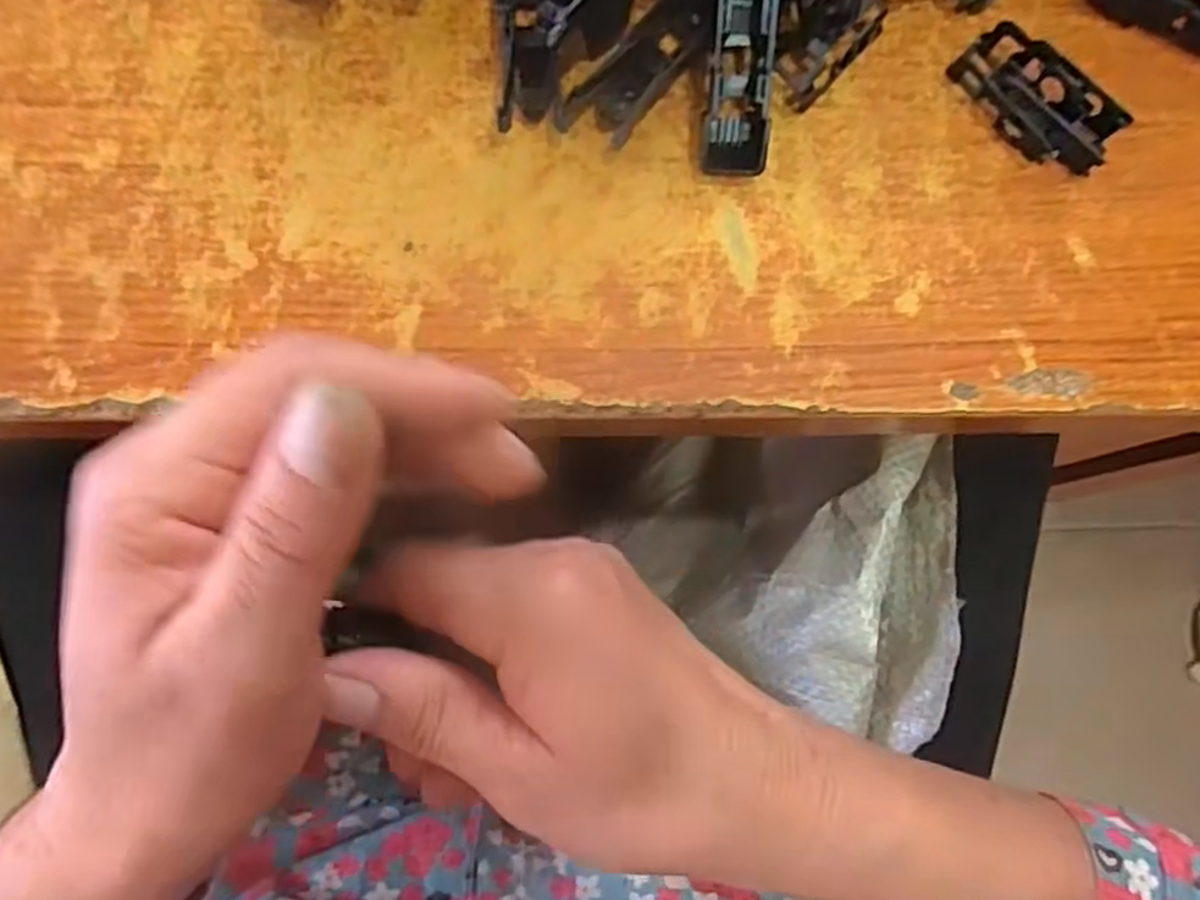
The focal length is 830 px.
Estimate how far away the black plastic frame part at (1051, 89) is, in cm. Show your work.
Opposite edges: (967, 46), (1101, 165)
True size ~ 5.4 cm
Apparent size = sqrt((1101 - 967)**2 + (165 - 46)**2) = 179 px
Distance = focal length * true size / apparent size = 830 * 5.4 / 179 = 25.0 cm
